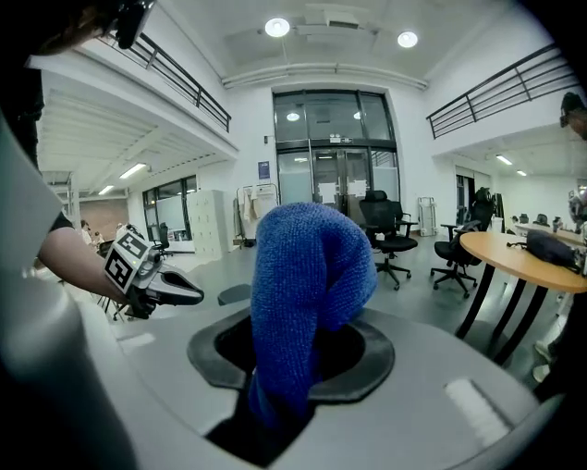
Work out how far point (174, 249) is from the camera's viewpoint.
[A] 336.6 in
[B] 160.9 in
[B] 160.9 in
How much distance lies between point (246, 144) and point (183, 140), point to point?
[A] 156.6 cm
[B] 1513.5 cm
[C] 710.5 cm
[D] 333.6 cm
[A] 156.6 cm
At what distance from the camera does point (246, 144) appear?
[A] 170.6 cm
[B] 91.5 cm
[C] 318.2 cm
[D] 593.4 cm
[C] 318.2 cm
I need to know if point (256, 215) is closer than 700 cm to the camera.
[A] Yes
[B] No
[A] Yes
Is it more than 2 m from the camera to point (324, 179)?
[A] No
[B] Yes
[B] Yes
